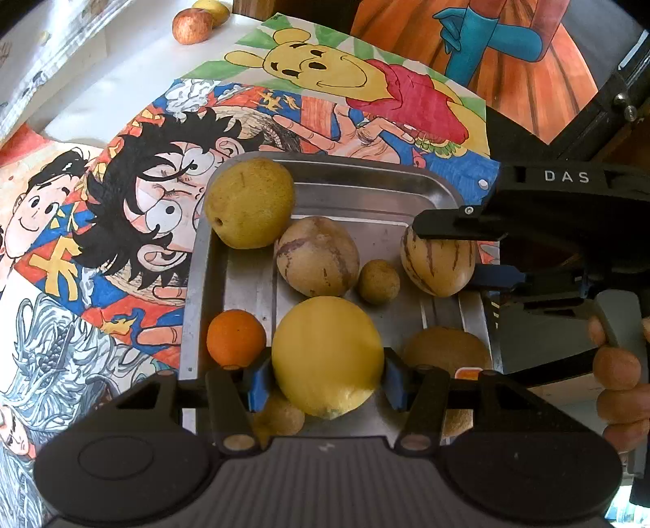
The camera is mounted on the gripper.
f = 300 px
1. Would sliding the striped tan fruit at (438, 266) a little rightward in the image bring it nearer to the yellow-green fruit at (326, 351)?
no
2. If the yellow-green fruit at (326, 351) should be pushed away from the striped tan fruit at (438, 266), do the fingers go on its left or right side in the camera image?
right
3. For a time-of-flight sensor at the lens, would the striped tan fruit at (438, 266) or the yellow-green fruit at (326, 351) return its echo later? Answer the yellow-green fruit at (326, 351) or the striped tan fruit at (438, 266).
the striped tan fruit
